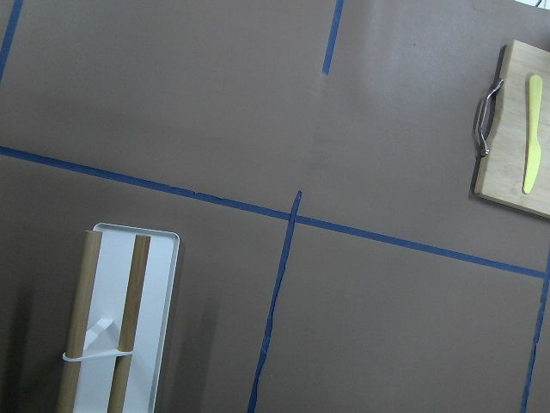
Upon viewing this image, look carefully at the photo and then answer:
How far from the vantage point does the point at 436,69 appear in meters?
0.58

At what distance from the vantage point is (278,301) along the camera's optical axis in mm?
535

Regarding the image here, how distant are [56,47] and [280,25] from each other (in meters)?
0.29

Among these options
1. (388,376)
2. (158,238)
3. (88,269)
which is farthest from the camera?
(388,376)

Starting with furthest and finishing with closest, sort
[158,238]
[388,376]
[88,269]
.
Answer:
[388,376]
[158,238]
[88,269]

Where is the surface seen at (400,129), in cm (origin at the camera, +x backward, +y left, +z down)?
(-57.0, -17.9, -11.3)

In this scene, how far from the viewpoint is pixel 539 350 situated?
591 mm

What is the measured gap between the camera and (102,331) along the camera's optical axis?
46.9 cm

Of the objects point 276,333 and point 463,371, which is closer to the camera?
point 276,333

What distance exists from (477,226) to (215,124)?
402 mm

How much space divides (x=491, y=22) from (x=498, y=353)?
490mm

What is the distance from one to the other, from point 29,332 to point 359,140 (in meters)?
0.49

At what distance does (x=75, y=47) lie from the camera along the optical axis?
1.668 feet

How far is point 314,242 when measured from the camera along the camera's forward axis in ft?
1.79

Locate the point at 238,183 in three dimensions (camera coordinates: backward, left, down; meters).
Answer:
(-0.533, 0.049, -0.034)

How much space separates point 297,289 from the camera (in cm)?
54.0

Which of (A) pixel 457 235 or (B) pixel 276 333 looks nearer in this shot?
(B) pixel 276 333

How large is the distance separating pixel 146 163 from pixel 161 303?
0.18 m

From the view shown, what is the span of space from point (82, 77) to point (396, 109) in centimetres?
42.4

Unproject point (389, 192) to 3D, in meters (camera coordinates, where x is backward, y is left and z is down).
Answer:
(-0.564, -0.161, -0.023)

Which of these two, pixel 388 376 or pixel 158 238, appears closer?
pixel 158 238

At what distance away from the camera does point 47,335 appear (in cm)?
49.1

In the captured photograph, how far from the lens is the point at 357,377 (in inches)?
21.57
